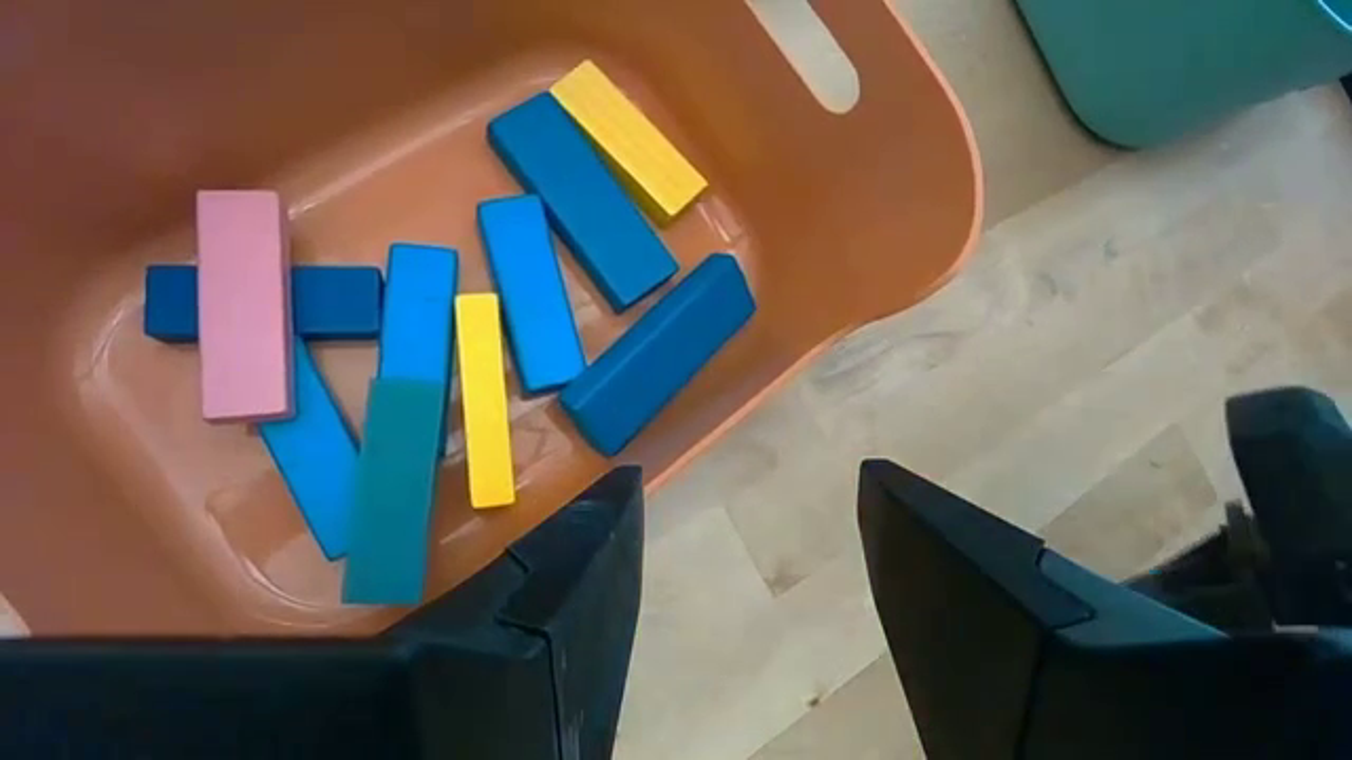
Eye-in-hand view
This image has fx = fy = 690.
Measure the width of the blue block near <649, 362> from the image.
Somewhere near 0.030 m.
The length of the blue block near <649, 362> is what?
0.091 m.
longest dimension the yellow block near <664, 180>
I'd guess 0.071 m.
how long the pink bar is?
Approximately 0.075 m.
